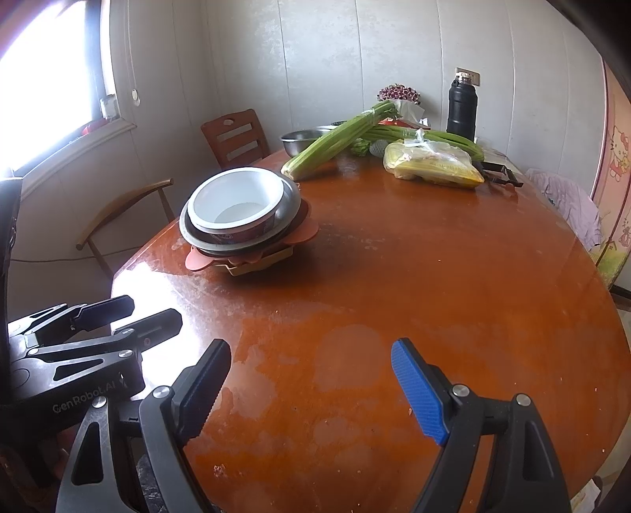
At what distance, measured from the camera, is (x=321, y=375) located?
177mm

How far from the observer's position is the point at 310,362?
0.613 ft

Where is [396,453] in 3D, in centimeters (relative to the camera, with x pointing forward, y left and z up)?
(12.5, -5.7, -12.1)

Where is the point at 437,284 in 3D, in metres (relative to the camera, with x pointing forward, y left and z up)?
(0.235, -0.134, -0.009)

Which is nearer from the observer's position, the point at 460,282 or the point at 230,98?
the point at 460,282

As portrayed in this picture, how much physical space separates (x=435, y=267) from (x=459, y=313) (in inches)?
2.66

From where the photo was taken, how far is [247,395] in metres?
0.168

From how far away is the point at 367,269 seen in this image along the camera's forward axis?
0.261 m

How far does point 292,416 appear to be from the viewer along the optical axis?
15.4 cm

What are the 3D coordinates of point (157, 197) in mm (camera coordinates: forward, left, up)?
(917, 720, 365)

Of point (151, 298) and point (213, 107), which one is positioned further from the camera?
point (213, 107)

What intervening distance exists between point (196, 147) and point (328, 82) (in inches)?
31.05

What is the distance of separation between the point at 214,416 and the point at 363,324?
0.149 m

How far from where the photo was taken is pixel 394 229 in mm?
314

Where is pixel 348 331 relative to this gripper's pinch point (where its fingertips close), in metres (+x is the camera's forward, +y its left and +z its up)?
(0.077, -0.030, -0.012)

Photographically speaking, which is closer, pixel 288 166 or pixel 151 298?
pixel 151 298

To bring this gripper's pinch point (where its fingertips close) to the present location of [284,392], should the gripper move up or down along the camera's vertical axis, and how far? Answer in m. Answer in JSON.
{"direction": "down", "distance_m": 0.052}

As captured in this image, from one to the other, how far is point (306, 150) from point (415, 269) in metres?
0.345

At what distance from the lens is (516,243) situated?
0.274 meters

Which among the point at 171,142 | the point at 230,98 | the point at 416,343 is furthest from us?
the point at 230,98

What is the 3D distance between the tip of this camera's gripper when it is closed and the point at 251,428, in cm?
9.0

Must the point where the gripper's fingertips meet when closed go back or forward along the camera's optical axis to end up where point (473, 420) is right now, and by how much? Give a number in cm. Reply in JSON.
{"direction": "back", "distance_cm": 7.5}

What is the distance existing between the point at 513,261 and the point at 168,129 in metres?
1.379

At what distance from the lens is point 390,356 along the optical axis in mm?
183

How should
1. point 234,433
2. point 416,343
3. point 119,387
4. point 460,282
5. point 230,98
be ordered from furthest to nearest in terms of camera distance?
1. point 230,98
2. point 460,282
3. point 416,343
4. point 234,433
5. point 119,387

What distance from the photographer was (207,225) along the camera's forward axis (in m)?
0.217

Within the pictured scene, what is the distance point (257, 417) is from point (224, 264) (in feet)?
0.511
